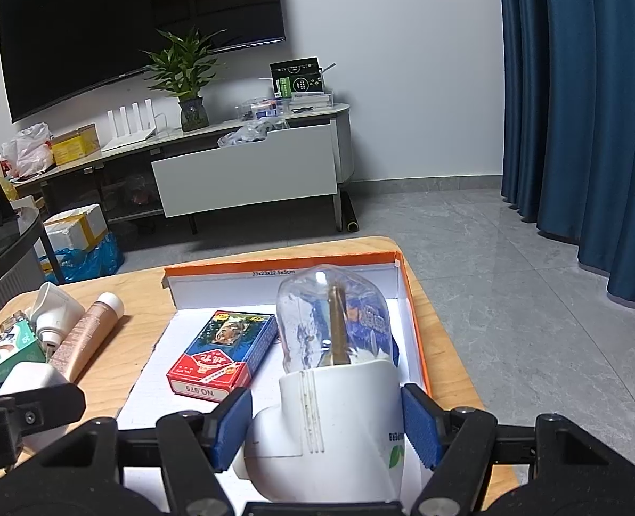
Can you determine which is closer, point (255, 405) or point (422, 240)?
point (255, 405)

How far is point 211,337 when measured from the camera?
0.313 m

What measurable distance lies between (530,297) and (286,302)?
101.1 centimetres

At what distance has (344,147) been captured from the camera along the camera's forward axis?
1.343 meters

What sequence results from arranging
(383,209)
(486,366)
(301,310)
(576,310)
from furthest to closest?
(383,209) > (576,310) > (486,366) > (301,310)

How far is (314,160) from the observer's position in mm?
1219

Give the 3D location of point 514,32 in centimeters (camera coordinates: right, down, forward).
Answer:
(71.7, -85.7, 117.5)

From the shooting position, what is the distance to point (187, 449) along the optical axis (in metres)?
0.073

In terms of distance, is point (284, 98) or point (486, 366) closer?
point (486, 366)

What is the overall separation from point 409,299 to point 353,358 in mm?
176

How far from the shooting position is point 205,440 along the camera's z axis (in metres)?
0.090

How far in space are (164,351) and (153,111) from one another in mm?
1512

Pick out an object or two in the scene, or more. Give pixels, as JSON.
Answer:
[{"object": "clear bottle", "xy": [334, 394]}]

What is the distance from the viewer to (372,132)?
161.8 centimetres

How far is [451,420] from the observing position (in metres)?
0.094

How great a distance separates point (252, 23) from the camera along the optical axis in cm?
134.8

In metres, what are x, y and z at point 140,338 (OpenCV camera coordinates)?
(-0.173, 0.076, 0.357)

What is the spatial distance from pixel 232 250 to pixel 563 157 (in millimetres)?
1185
